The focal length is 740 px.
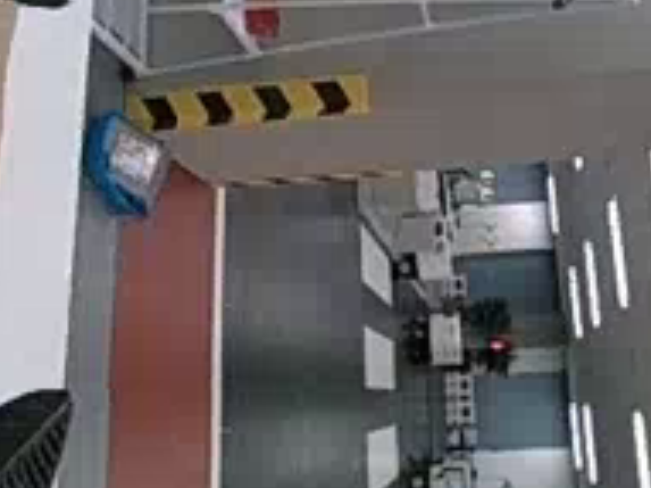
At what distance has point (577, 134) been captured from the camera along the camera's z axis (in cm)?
256.8

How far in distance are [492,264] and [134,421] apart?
1104.9cm

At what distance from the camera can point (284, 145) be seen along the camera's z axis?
2.618m

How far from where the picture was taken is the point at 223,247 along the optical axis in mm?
3417

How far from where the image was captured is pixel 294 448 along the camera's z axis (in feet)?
14.517

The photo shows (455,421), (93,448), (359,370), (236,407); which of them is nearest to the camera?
(93,448)

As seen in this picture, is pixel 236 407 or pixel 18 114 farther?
pixel 236 407

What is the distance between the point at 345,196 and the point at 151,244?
375.7cm

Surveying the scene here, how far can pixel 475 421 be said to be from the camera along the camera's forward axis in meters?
12.597

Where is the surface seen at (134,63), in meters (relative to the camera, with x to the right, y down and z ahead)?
(-0.596, -0.568, 2.322)

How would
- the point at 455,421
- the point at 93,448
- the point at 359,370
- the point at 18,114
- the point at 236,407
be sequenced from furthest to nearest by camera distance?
1. the point at 455,421
2. the point at 359,370
3. the point at 236,407
4. the point at 93,448
5. the point at 18,114

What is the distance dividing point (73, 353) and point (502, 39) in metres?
1.561

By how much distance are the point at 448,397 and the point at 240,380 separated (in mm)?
9425

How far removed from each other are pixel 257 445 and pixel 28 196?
3.404m

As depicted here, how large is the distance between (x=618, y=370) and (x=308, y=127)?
7.703 metres

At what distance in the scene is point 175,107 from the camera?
2.385 metres

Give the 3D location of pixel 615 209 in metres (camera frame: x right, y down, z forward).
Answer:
(3.308, -0.388, 8.259)

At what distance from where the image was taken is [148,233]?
106.12 inches

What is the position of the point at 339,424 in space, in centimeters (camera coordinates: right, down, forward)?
(10.8, 131.2, 550.1)

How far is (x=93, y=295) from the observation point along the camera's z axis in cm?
231.0

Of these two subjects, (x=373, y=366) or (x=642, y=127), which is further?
(x=373, y=366)

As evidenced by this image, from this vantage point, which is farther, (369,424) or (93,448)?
(369,424)

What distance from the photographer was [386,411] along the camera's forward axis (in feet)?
25.497
